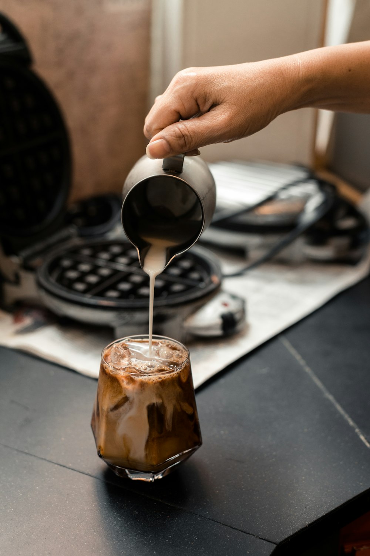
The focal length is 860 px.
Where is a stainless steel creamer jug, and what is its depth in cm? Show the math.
Location: (168, 203)
Edges: (139, 260), (197, 157)
Apparent span = sqrt((197 - 139)^2 + (260 - 157)^2) = 118 px
Real span ≈ 9.7 cm
Distance = focal length * real span / apparent span = 860 * 9.7 / 118 = 70.7 cm
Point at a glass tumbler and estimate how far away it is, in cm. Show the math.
Location: (144, 407)
Edges: (144, 480), (145, 336)
Apparent span = sqrt((145 - 144)^2 + (480 - 336)^2) = 144 px
Real span ≈ 11.1 cm
Distance = focal length * real span / apparent span = 860 * 11.1 / 144 = 66.3 cm
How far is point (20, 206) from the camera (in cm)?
98.3
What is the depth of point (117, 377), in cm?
65.2
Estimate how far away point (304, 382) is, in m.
0.841
